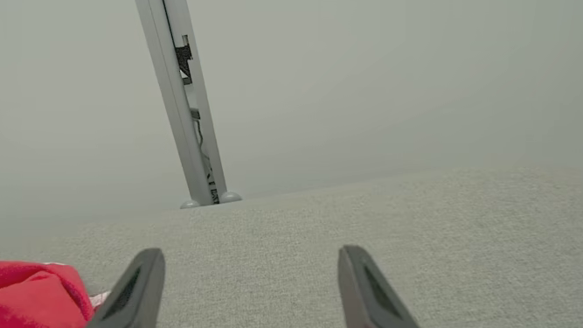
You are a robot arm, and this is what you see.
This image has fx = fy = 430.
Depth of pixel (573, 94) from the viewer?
71.4 centimeters
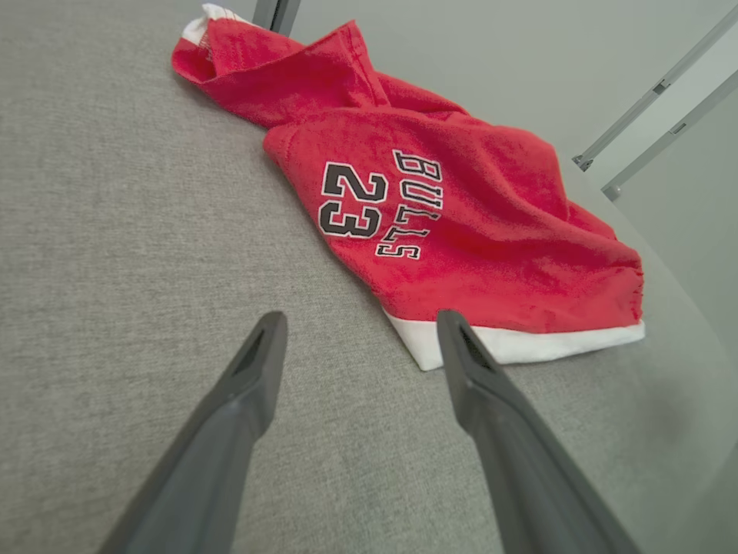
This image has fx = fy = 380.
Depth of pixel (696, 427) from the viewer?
29.8 centimeters
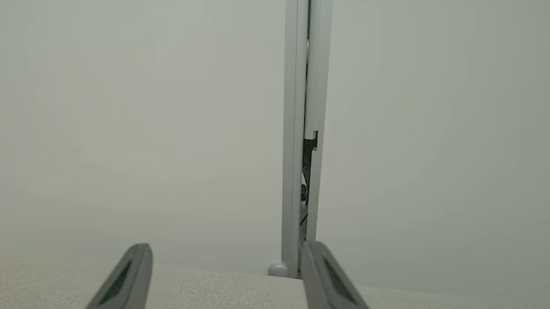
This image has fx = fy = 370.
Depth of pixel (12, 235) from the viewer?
76.8 centimeters
